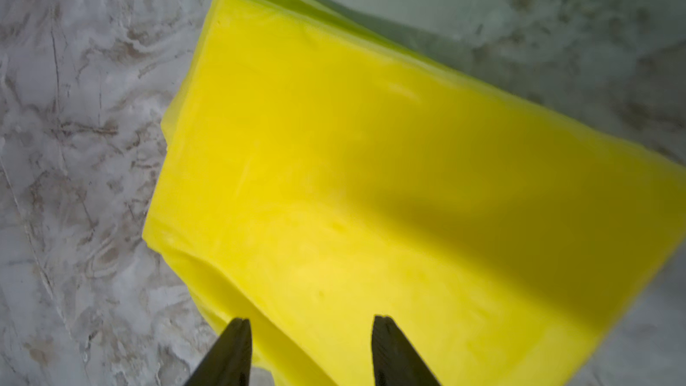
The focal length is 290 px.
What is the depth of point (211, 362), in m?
0.073
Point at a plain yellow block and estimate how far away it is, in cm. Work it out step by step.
Position in the image: (366, 185)
Endpoints: (168, 150), (598, 342)
Apparent span = sqrt((598 - 168)^2 + (342 - 150)^2) = 471 px
Actual span ≈ 23.5 cm
Distance = focal length * actual span / apparent span = 290 * 23.5 / 471 = 14.5 cm
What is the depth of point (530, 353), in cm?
12.3
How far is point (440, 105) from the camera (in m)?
0.129
